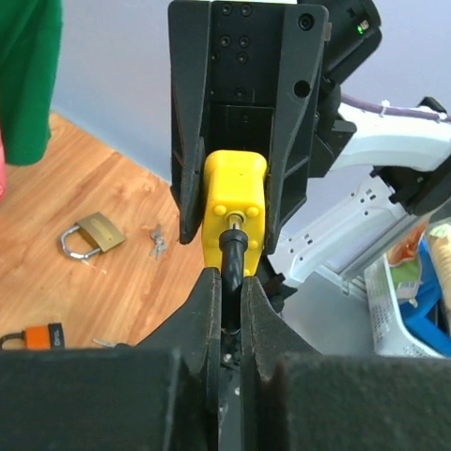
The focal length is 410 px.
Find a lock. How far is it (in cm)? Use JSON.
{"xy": [101, 234], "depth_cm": 64.4}
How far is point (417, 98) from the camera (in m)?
0.726
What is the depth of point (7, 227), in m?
0.578
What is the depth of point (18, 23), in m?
0.431
